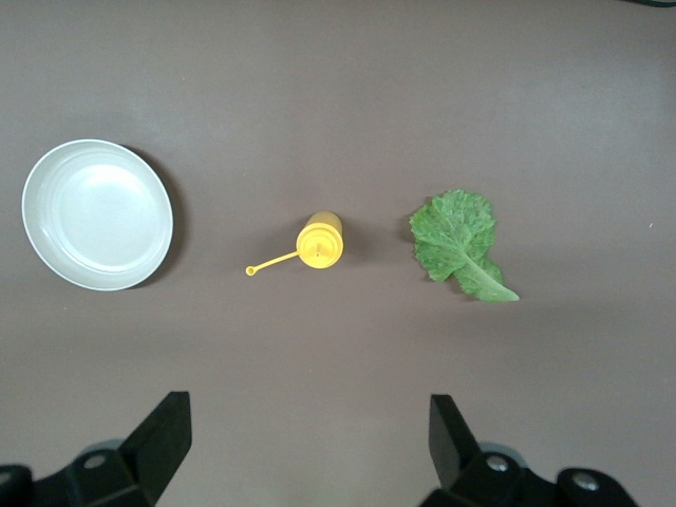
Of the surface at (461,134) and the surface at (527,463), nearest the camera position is the surface at (461,134).
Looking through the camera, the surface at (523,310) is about 576 mm away.
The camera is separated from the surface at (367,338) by 586 mm.
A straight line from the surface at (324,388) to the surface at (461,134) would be 403 mm long.
